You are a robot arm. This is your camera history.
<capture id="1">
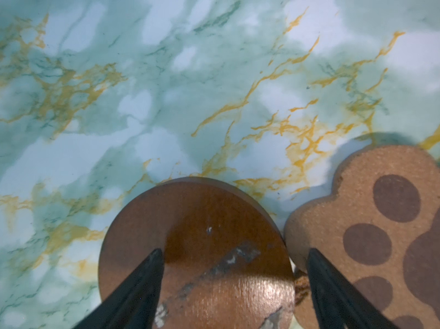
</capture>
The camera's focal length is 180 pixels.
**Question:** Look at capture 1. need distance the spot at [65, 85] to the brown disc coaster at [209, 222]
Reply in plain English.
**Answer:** distance from the spot at [65, 85] to the brown disc coaster at [209, 222] is roughly 4.5 inches

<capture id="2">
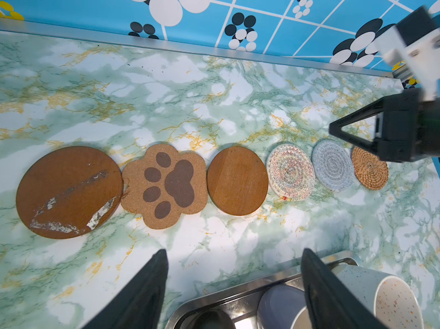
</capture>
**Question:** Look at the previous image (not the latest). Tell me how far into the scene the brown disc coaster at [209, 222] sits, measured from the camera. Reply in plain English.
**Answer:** The camera's distance to the brown disc coaster at [209, 222] comes out to 3.9 inches.

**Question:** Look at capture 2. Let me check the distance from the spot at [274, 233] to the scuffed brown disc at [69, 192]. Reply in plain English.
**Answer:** The real-world distance between the spot at [274, 233] and the scuffed brown disc at [69, 192] is approximately 12.1 inches.

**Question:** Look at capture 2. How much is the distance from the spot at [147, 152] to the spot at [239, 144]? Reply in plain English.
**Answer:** The estimated distance from the spot at [239, 144] to the spot at [147, 152] is 6.1 inches.

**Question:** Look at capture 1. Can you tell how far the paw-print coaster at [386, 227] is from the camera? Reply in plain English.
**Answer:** Looking through the camera, the paw-print coaster at [386, 227] is about 3.6 inches away.

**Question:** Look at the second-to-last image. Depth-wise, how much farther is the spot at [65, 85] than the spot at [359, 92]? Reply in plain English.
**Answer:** The additional distance from the camera to the spot at [65, 85], beyond the spot at [359, 92], is 0.9 inches.

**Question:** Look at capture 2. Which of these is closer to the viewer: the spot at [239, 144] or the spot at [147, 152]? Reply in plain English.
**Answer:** For the spot at [239, 144] versus the spot at [147, 152], closer to the camera is the spot at [147, 152].

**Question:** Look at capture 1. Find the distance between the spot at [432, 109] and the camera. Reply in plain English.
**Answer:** Along the camera's viewing axis, the spot at [432, 109] is 3.3 inches out.

